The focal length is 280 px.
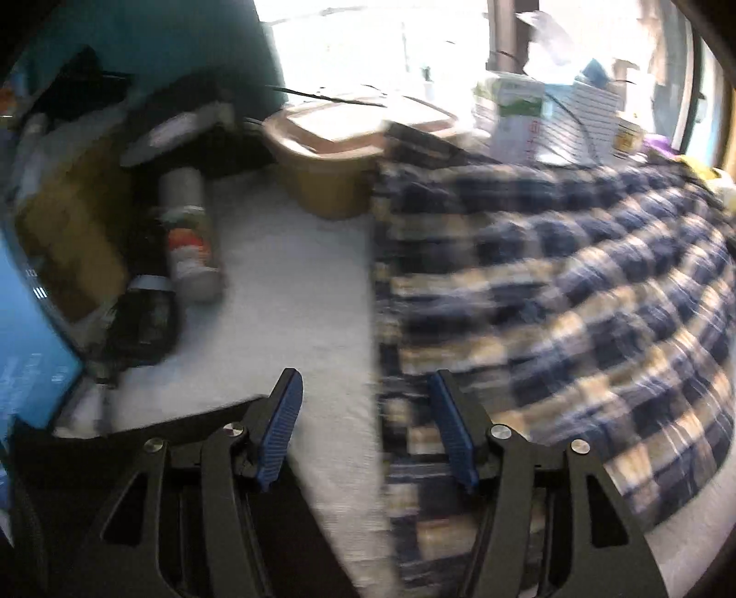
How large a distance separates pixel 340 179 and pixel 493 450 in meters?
0.189

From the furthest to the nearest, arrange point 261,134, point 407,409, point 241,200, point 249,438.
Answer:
point 241,200 → point 261,134 → point 407,409 → point 249,438

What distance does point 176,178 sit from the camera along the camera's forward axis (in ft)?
0.519

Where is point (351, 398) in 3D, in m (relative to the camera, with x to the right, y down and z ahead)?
(-0.007, 0.046, 0.134)

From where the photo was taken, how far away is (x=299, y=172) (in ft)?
0.623

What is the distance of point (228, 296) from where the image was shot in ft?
0.587

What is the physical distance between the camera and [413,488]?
9.9 cm

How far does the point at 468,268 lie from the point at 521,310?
0.127ft

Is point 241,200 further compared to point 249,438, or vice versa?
point 241,200

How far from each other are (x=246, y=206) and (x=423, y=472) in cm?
25.8

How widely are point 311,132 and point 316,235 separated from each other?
3.27 inches

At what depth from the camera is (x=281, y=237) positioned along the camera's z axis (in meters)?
0.209

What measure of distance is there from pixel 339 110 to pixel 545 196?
189 millimetres

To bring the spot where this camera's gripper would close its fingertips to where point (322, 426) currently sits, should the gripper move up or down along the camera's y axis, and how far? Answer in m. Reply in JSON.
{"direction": "down", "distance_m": 0.024}

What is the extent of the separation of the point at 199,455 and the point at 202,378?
90 millimetres

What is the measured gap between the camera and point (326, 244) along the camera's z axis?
19.9 centimetres

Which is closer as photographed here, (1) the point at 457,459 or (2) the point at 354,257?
(1) the point at 457,459

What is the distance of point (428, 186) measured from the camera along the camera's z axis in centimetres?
16.6

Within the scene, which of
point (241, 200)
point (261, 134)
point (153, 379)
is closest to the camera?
point (153, 379)

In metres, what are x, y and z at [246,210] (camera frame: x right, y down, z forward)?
(-0.112, -0.089, 0.239)

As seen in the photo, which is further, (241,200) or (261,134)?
(241,200)

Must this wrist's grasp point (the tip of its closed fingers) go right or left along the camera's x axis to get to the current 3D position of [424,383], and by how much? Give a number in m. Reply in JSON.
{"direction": "right", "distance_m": 0.027}

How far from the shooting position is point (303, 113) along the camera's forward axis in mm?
207

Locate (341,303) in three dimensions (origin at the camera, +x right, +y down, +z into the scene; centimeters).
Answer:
(-1.4, -0.1, 16.7)

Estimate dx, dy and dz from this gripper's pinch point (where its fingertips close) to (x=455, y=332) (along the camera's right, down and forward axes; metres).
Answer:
(0.045, -0.021, 0.004)

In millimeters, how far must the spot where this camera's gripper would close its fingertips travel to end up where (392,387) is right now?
13

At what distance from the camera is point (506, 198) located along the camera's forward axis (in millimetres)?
167
